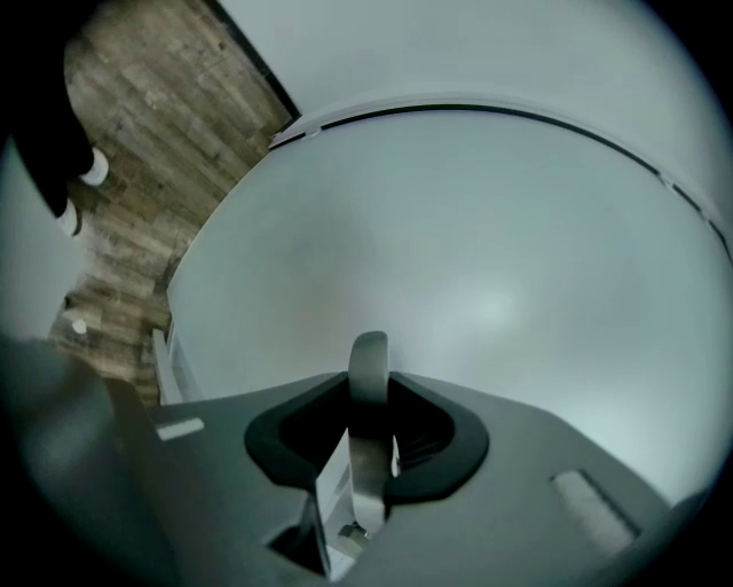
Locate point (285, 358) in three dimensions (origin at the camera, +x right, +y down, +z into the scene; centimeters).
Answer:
(-12.7, 10.3, 23.7)

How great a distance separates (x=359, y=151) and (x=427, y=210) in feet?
0.93

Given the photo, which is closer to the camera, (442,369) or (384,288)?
(442,369)

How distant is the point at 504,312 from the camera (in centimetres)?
17.0

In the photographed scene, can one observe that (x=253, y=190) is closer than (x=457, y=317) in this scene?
No

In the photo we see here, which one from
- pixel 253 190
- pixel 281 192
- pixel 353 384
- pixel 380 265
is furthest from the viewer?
pixel 253 190

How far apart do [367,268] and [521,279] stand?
0.21 meters

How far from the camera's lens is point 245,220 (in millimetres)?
441

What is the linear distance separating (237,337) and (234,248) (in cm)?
27.5

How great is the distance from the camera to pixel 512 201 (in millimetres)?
199

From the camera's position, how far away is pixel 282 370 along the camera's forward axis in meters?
0.23

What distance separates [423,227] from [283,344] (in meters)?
0.28

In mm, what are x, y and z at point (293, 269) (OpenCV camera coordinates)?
(-139, -37, 299)

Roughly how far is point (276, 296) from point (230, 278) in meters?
0.19

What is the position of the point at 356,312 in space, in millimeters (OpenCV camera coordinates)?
(-18, 30, 235)

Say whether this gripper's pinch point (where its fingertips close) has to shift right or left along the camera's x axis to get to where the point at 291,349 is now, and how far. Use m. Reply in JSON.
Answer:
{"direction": "left", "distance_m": 0.111}

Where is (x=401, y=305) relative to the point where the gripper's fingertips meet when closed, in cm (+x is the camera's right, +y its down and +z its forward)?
(4.7, -3.4, 11.2)

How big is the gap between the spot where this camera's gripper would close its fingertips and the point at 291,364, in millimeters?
175

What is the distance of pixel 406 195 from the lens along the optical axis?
270mm

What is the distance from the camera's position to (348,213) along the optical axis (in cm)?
30.1

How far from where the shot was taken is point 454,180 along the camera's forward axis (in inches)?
9.68

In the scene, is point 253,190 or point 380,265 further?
point 253,190

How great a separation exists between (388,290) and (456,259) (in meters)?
0.10

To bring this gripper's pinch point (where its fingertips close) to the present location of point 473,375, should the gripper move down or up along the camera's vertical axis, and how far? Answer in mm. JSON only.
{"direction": "down", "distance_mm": 41}

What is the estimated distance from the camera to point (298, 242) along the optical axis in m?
0.32

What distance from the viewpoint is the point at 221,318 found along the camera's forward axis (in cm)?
32.0

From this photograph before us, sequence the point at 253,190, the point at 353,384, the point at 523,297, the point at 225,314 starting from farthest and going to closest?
1. the point at 253,190
2. the point at 225,314
3. the point at 523,297
4. the point at 353,384
